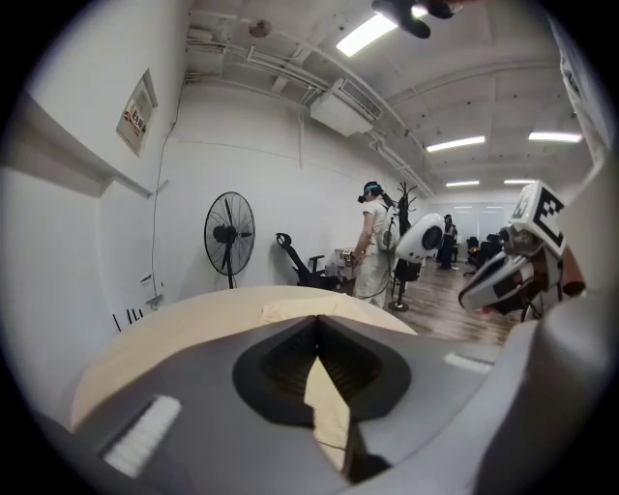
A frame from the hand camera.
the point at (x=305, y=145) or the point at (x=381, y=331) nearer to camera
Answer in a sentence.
Out of the point at (x=305, y=145) and the point at (x=381, y=331), closest to the camera is the point at (x=381, y=331).
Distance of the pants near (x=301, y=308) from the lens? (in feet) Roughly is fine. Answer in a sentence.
The pants near (x=301, y=308) appear at a camera distance of 2 feet.
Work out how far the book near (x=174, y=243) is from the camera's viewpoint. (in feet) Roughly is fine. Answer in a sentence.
This image doesn't seem to have a book in it.
